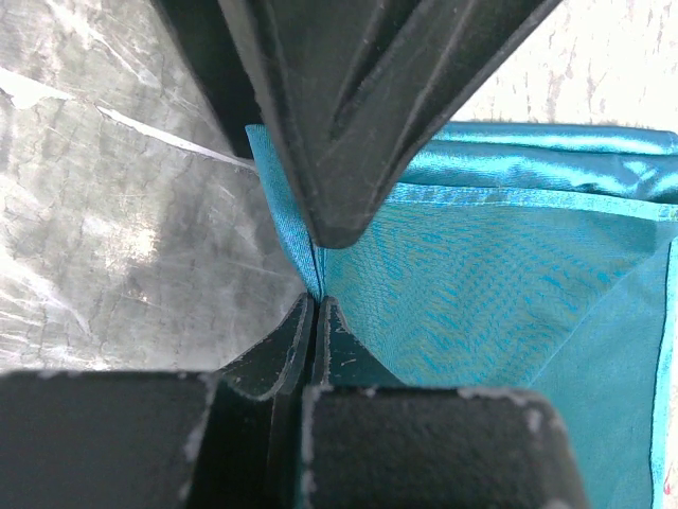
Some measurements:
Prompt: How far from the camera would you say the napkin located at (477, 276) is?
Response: 7.6 inches

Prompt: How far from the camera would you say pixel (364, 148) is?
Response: 3.7 inches

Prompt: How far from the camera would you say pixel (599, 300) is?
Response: 8.5 inches

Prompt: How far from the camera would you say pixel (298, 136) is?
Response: 3.2 inches

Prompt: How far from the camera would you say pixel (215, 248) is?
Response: 6.2 inches

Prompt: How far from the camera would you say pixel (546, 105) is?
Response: 7.9 inches

